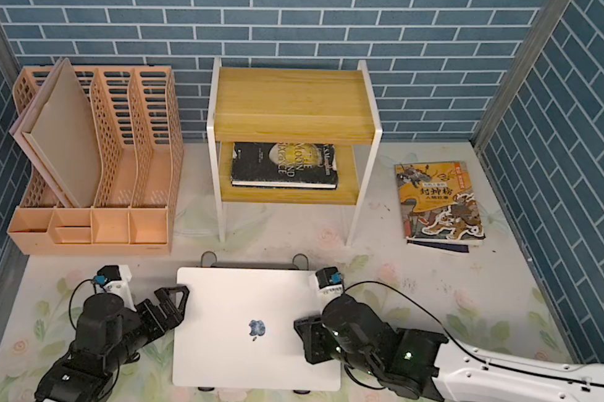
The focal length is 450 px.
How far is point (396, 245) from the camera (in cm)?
103.2
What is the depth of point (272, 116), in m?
0.813
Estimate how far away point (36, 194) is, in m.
1.069
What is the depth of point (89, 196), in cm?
101.5
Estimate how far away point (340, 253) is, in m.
1.021
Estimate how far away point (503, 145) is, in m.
1.179
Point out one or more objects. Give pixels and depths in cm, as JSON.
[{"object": "white metal wooden shelf rack", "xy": [247, 105], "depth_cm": 83.6}, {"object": "black Moon and Sixpence book", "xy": [285, 166], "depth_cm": 94.1}, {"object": "colourful illustrated children's book", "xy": [438, 203], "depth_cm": 108.6}, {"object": "beige file folder", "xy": [64, 137], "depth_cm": 101.2}]
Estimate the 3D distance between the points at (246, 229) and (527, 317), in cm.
61.2
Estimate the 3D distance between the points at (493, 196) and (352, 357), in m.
0.690
